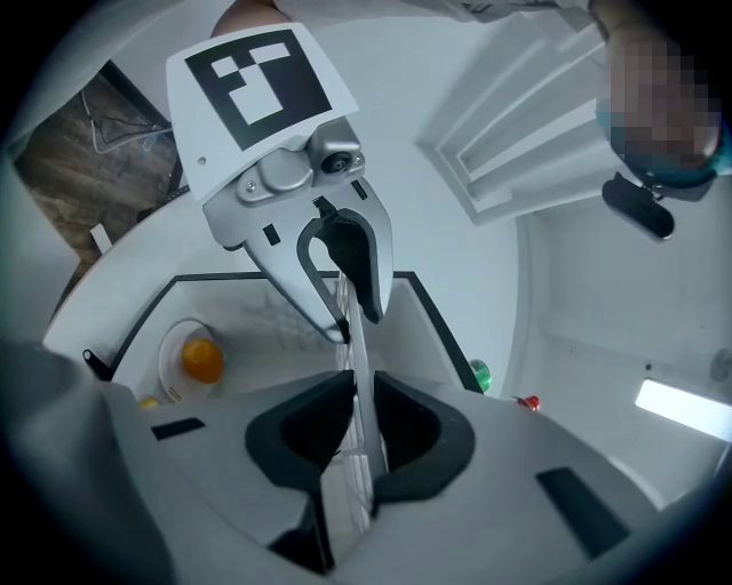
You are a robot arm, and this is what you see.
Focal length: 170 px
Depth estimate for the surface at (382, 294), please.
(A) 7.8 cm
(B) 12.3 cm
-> B
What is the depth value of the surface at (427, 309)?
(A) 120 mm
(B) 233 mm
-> B
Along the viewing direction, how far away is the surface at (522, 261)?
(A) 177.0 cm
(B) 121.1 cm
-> B
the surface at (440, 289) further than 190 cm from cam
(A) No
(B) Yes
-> A
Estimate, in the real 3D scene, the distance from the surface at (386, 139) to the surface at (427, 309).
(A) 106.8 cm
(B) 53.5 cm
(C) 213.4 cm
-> A
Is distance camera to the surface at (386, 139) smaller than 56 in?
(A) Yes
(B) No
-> A
